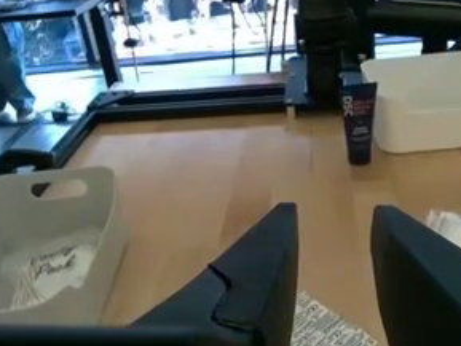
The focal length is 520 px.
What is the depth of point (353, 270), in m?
0.475
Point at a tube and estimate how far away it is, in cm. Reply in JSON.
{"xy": [356, 93], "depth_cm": 60.1}
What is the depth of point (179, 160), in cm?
68.6
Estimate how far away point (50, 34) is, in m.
3.283
